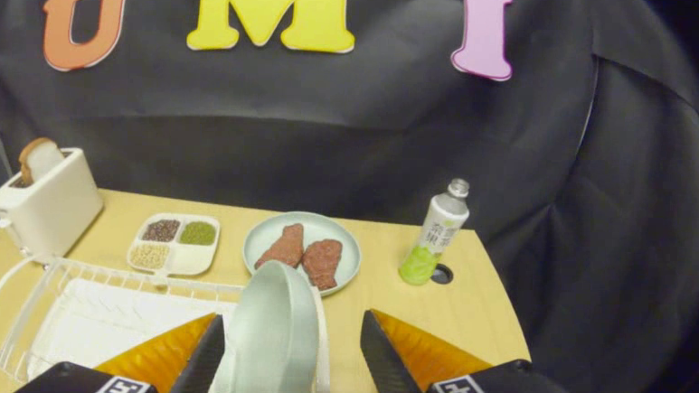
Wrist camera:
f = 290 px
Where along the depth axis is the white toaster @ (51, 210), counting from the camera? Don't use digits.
Twenty-eight centimetres.
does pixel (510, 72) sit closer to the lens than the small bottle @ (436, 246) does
No.
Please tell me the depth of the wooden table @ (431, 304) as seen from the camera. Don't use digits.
Forty-five centimetres.
